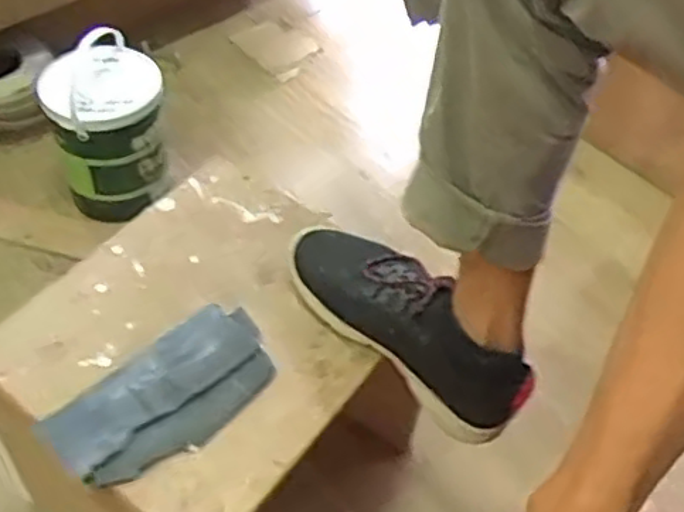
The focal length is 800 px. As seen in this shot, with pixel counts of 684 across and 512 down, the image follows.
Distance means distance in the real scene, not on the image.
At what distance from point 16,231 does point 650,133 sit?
108.0cm

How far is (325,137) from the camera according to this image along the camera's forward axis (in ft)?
4.806

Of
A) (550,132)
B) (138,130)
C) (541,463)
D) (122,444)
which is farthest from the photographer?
(138,130)

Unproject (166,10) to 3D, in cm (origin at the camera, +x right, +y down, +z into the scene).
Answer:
(-33.5, -46.9, 150.7)

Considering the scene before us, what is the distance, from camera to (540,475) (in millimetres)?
1022

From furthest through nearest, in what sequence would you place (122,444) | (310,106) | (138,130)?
(310,106) > (138,130) > (122,444)

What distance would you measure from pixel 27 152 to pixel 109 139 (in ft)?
0.922

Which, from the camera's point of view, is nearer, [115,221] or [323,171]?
[115,221]

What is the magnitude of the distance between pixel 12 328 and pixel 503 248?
450 millimetres

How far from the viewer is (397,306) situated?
71.8cm

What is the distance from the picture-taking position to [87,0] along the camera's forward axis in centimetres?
130.4

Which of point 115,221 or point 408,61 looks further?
point 408,61

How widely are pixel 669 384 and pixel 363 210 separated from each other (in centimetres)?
105.4

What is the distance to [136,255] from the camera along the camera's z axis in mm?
814

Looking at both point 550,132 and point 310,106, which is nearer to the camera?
point 550,132

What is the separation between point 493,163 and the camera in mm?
567

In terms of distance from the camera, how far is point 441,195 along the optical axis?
2.001ft

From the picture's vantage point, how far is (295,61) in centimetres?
158.9

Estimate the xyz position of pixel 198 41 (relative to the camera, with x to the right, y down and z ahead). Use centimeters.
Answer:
(-28.1, -42.2, 155.6)

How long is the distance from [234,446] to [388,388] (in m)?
0.385

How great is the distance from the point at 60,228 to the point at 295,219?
51.6 centimetres

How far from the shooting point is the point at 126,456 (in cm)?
65.6

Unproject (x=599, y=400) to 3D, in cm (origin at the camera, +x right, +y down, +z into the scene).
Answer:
(11.7, 6.6, 36.5)
